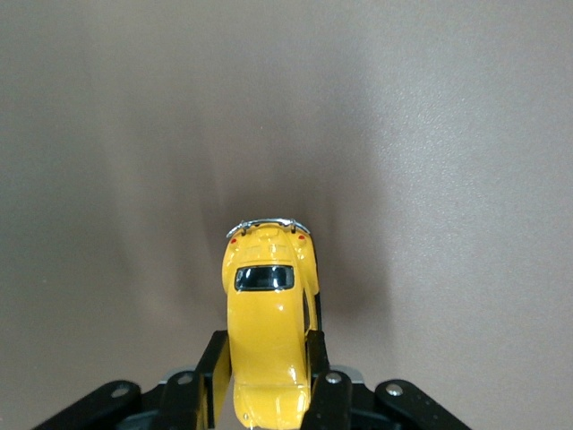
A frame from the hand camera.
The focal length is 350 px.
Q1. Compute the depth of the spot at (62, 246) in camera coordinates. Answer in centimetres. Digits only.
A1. 19.6

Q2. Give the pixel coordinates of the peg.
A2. Peg not visible

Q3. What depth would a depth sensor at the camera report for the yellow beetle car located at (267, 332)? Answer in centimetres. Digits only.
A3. 14.7

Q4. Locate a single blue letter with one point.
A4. No single blue letter visible

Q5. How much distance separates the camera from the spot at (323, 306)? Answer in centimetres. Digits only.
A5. 17.8

